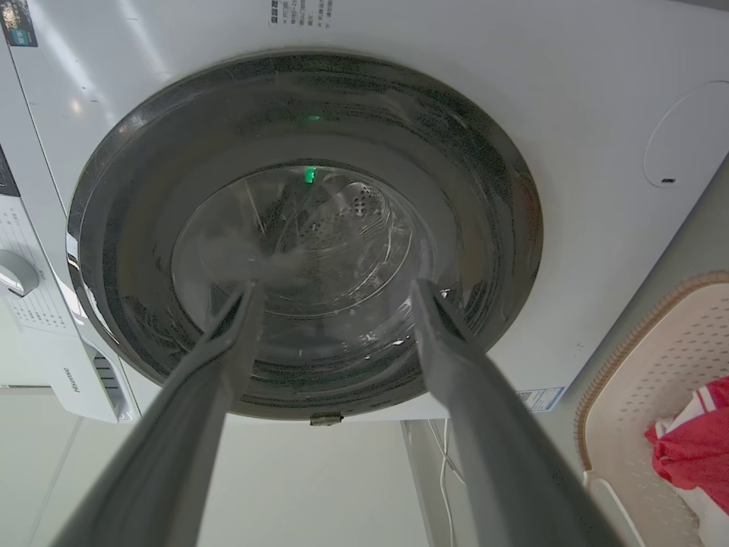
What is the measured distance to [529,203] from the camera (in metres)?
0.39

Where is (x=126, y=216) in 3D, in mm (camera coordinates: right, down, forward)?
(-218, -53, 322)

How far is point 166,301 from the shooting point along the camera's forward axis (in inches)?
16.15

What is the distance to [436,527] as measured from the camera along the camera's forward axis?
4.270ft

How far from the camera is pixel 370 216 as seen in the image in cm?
44.0

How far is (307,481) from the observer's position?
54.13 inches

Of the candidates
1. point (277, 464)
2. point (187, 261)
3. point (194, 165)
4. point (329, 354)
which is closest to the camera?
point (194, 165)

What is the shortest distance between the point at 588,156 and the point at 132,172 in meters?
0.45

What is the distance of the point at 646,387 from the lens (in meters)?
0.46

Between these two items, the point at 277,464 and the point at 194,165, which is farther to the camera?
the point at 277,464

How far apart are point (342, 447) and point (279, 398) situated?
111.0 cm

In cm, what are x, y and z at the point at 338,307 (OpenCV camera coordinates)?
(-3.9, 4.8, 53.4)

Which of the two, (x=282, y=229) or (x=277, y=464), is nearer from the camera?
(x=282, y=229)

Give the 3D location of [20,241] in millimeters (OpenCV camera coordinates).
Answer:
(-391, -36, 382)

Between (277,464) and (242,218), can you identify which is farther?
(277,464)

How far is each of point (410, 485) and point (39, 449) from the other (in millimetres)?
1496

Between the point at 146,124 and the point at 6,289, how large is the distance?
12.03 inches

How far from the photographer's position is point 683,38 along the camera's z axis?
35.7 cm

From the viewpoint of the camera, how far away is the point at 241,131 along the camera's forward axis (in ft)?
0.96

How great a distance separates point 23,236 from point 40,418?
160.5 centimetres

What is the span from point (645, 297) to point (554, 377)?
0.19m

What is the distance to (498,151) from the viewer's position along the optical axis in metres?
0.34

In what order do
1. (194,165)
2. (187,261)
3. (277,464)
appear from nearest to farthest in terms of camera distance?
1. (194,165)
2. (187,261)
3. (277,464)
